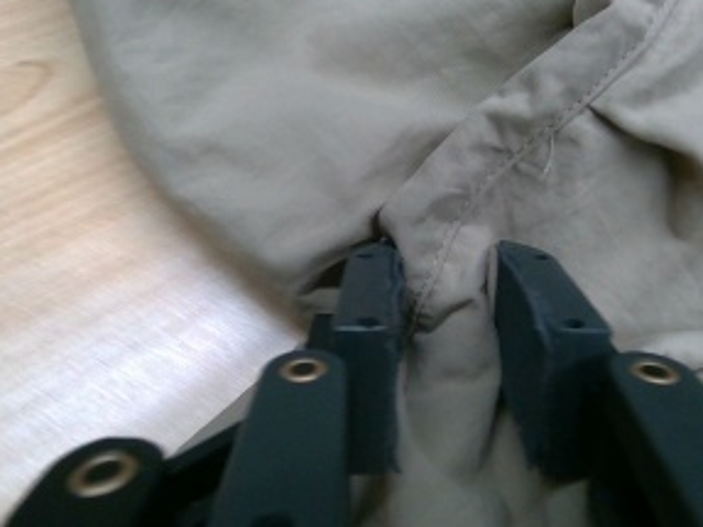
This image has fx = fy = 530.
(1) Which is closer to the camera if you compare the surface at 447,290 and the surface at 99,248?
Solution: The surface at 447,290.
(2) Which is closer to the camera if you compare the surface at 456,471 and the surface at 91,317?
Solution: The surface at 456,471.
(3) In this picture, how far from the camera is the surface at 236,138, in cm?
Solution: 10 centimetres.
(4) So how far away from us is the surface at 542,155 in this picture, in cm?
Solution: 10 centimetres.
